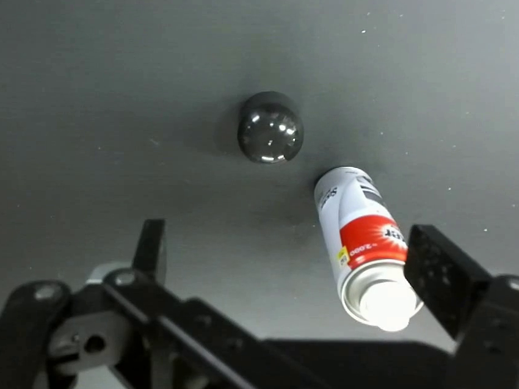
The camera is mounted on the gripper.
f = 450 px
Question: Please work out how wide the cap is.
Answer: 2.0 in

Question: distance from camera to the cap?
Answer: 13.4 in

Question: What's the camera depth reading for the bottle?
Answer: 11.9 in

